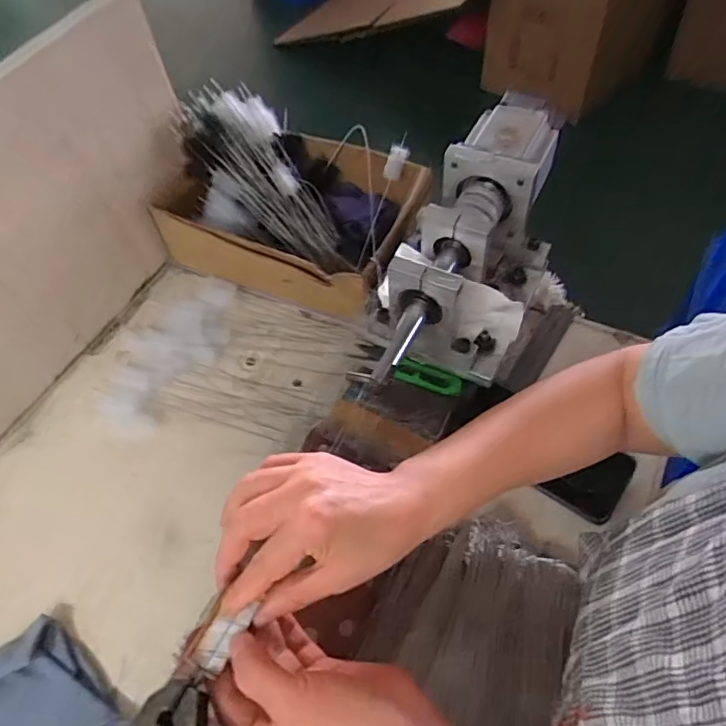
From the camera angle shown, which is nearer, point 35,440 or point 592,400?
point 592,400

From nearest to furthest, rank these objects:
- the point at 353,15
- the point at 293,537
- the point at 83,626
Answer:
1. the point at 293,537
2. the point at 83,626
3. the point at 353,15

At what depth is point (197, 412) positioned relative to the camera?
0.607 m

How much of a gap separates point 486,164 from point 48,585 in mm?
550

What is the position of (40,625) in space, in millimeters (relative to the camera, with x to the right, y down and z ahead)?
(-272, 221, 477)

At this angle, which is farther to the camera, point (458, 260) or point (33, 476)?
point (33, 476)

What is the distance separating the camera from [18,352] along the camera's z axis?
23.11 inches

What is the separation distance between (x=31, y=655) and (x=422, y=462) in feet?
1.197

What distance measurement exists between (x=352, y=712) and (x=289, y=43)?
2.515 m

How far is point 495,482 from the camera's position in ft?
1.205

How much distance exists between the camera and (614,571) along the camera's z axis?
0.329 metres

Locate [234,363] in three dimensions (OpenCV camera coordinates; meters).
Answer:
(-0.144, 0.000, 0.637)

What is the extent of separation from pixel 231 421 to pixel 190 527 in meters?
0.115

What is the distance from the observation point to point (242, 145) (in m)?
0.670

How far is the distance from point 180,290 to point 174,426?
0.607ft

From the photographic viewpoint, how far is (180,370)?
629mm

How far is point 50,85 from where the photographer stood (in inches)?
20.25

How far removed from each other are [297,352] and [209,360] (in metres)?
0.099

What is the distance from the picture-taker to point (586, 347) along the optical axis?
0.617 meters

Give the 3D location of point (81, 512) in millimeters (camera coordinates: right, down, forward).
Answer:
(-272, 145, 548)

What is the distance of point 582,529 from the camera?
50.0cm

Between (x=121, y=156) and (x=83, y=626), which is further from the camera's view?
(x=121, y=156)

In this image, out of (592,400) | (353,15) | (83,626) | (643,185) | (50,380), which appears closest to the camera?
(592,400)
